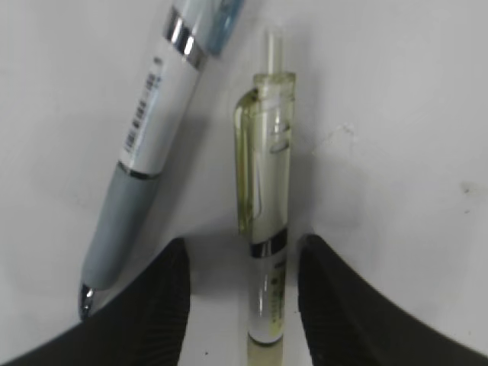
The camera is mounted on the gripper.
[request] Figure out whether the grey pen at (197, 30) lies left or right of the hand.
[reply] Confirmed: left.
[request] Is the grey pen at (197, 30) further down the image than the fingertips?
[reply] No.
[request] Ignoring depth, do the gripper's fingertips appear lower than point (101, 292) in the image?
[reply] No.
